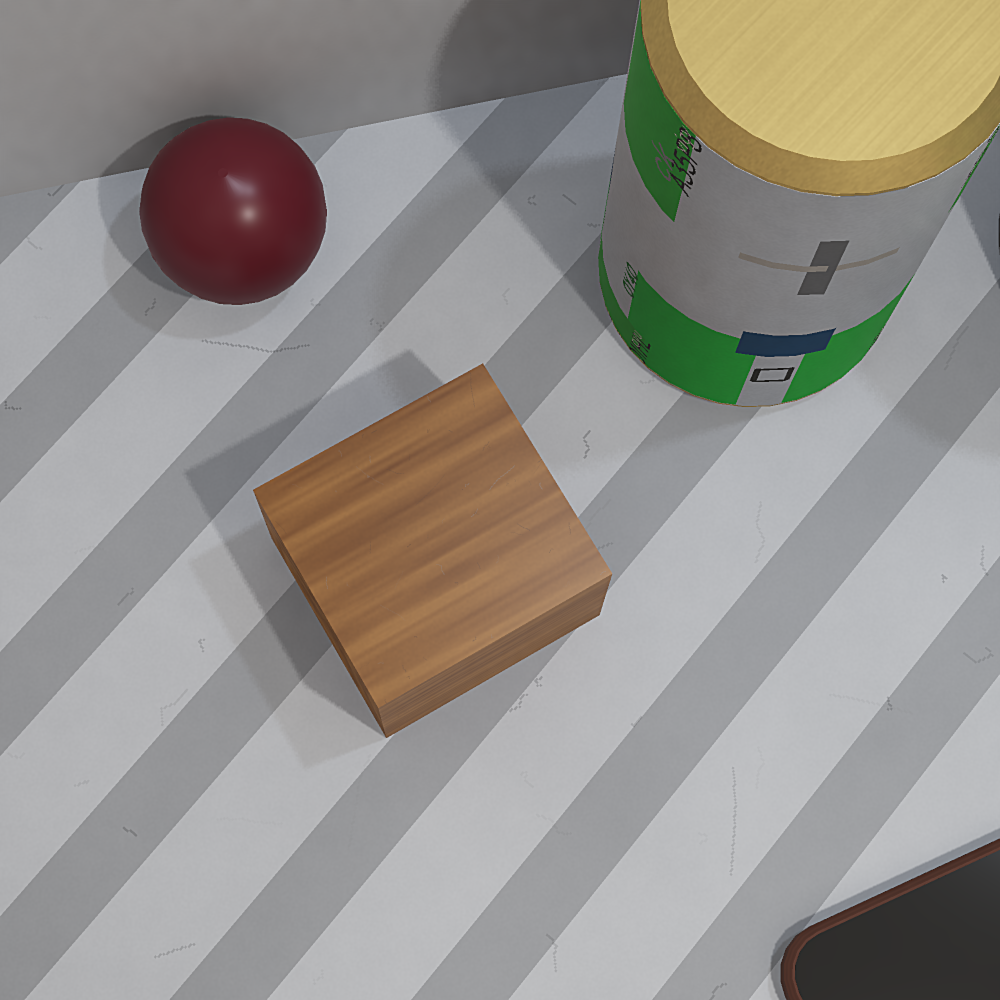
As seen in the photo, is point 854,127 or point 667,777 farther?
point 667,777

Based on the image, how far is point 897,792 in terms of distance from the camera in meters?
0.422

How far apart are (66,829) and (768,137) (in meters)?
0.205

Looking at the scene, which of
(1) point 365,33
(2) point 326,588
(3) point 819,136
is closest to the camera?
(3) point 819,136

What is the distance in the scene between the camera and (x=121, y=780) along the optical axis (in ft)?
1.380

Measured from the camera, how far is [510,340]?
44.7cm

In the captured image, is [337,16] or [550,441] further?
[550,441]

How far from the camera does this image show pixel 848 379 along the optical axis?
44.6cm

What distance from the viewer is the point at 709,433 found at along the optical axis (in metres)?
0.442

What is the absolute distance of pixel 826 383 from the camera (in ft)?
1.432

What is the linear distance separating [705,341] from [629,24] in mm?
81

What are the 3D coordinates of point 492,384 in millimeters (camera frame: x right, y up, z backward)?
(-2, 23, -403)

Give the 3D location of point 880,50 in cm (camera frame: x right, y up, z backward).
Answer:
(6.3, 7.4, -33.2)

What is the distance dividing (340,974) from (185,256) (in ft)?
0.496

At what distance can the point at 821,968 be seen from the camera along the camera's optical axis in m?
0.405

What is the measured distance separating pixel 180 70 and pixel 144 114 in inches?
0.75

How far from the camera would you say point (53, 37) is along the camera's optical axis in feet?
1.292
